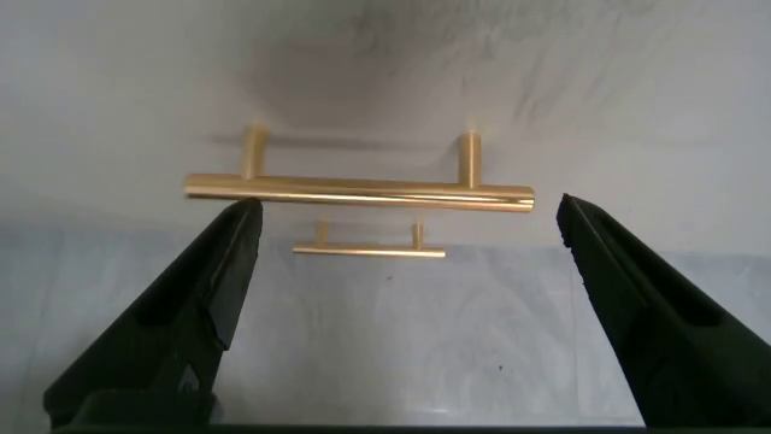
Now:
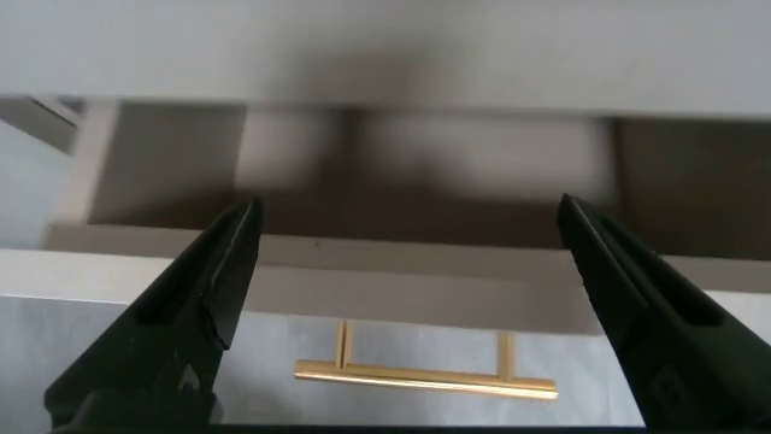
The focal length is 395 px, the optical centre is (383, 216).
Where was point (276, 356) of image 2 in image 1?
hidden
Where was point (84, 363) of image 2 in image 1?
on the gripper
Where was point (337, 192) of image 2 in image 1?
hidden
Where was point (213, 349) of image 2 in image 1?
on the gripper
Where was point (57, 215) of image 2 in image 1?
out of view
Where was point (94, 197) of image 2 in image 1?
out of view
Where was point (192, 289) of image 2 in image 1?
on the gripper
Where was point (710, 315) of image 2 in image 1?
on the gripper
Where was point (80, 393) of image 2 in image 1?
on the gripper
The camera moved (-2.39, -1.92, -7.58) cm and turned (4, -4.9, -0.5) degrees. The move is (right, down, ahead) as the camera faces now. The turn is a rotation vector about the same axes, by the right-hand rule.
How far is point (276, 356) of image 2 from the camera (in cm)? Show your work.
Match in image 1: hidden, so can't triangulate
Depth ≈ 67.1 cm
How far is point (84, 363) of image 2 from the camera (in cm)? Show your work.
Match in image 1: it moves with the camera, so can't triangulate
Depth ≈ 6.7 cm
